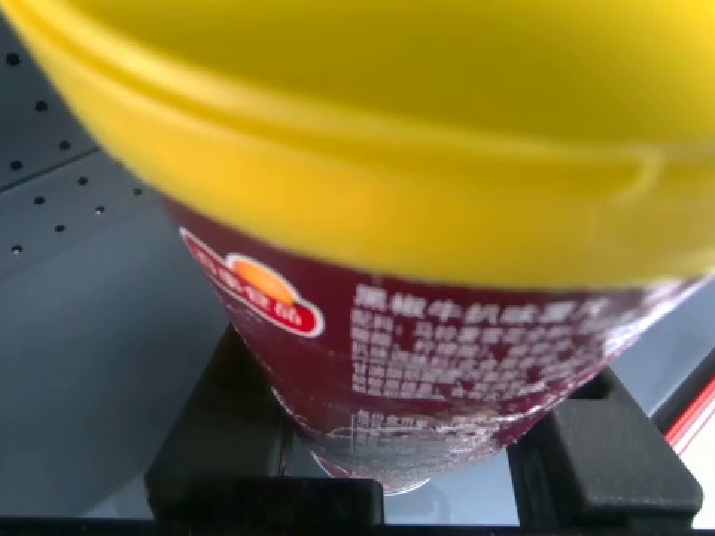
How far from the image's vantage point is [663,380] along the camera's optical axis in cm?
26.8

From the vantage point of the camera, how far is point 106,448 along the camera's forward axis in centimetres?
24.1

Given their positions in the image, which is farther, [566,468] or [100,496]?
[100,496]

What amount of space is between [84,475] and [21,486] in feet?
0.091

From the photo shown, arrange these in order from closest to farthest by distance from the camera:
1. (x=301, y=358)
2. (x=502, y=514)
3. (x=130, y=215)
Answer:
(x=301, y=358) < (x=502, y=514) < (x=130, y=215)

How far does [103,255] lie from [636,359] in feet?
1.053

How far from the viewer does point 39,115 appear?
240 mm

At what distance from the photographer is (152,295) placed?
0.284 m

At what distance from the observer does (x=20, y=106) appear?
23.1 cm

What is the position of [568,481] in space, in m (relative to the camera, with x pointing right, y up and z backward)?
(0.031, -0.031, -0.071)

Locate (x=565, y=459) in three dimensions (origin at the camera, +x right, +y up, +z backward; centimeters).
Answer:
(3.1, -2.9, -7.3)

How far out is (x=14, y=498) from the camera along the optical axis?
223mm

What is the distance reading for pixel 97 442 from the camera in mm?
241

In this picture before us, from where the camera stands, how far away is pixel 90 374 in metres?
0.259

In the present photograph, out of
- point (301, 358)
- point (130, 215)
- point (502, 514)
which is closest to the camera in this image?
point (301, 358)

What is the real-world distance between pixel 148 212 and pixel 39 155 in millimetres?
74

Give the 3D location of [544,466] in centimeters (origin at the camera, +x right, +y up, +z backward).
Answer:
(3.0, -3.2, -7.7)

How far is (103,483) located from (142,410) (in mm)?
38

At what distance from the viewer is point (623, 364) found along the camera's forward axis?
27.3 centimetres

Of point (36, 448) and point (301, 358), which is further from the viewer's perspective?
point (36, 448)

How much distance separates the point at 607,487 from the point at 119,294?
0.915ft

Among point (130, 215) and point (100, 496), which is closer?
point (100, 496)
